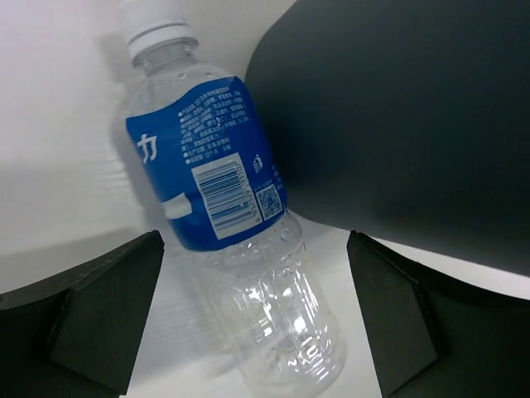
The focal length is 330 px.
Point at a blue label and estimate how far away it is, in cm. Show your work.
Position in the image: (204, 152)
Opposite edges: (182, 98), (245, 238)
Size in the image = √((245 − 182)² + (238 − 98)²) = 154 px
Real size ≈ 6.7 cm
Distance = focal length × real size / size in the image = 330 × 6.7 / 154 = 14.4 cm
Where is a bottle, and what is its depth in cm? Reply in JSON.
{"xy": [195, 130], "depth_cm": 13.6}
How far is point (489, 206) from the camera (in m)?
0.091
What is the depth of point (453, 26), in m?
0.082
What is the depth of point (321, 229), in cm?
24.0
